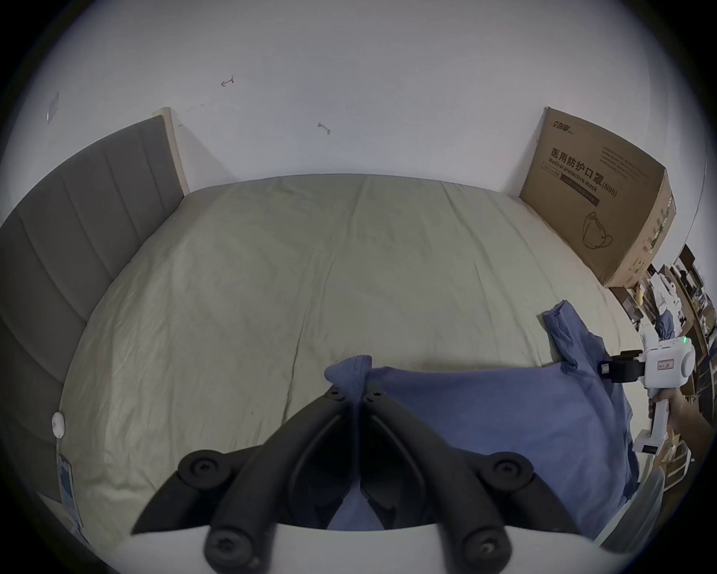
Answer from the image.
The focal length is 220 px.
Are the camera and the spot at (486, 430) more than 30 cm apart? Return a boolean. False
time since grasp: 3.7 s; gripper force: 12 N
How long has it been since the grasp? It has been 3.7 s since the grasp.
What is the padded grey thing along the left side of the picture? A bed headboard
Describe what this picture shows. A gripper holds one end of a blue cloth on a bed with a pale sheet, while another gripper on the right holds the cloth too, with a cardboard box standing near the wall.
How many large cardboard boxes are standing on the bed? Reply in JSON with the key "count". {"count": 1}
